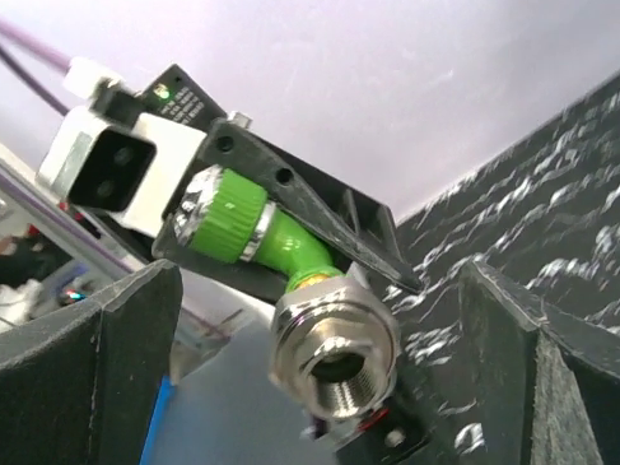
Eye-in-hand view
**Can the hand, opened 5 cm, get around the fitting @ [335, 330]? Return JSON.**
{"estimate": true}

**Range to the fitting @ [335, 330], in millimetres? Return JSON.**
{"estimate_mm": 159}

